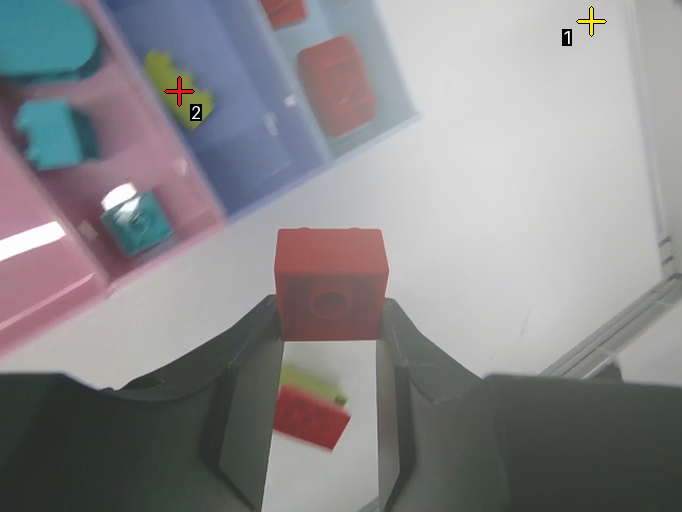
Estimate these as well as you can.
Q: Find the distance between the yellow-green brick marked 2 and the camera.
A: 25.8 cm
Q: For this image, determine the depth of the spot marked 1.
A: 42.1 cm
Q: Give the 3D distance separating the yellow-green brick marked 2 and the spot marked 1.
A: 41.4 cm
